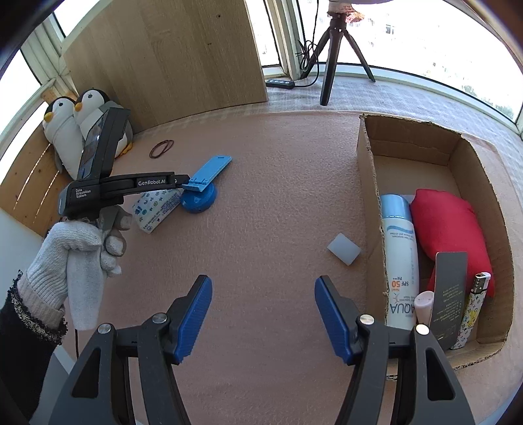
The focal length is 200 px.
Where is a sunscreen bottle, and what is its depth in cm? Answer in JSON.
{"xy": [399, 262], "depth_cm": 14.1}
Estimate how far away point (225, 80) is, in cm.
32.0
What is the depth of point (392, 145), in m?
0.209
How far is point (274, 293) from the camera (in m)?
0.191
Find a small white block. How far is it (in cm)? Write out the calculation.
Position in the image: (344, 249)
Opposite edges: (337, 257), (351, 240)
Size in the image = √((351 − 337)² + (257 − 240)²) = 22 px
True size ≈ 2.2 cm
Distance from the camera = focal length × true size ÷ size in the image = 200 × 2.2 ÷ 22 = 20.0 cm
